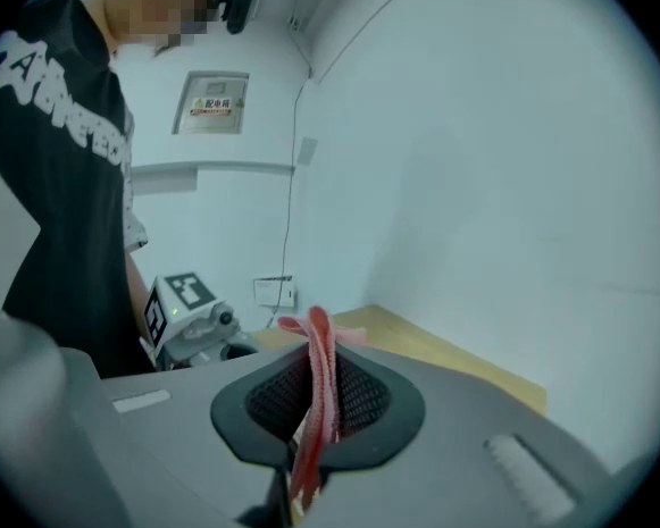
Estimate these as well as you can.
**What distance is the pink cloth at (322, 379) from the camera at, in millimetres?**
77mm.

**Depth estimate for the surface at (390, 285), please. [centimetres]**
61.1cm.

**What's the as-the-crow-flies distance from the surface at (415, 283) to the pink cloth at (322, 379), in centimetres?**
51.8cm.

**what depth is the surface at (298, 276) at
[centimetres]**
130.3cm.

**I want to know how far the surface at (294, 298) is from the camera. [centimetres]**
130.2cm.

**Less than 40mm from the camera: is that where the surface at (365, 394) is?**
Nope.

